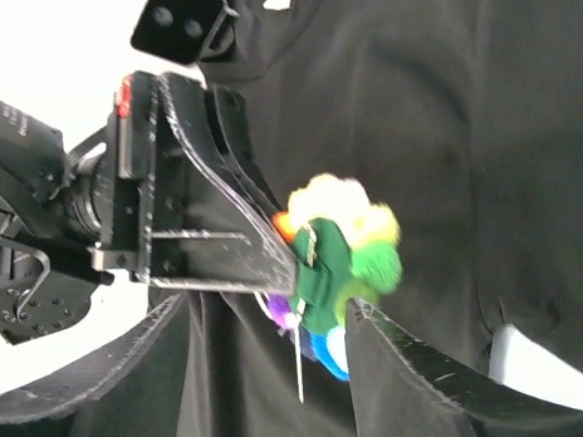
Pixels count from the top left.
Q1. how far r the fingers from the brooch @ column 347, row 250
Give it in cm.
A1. 3.1 centimeters.

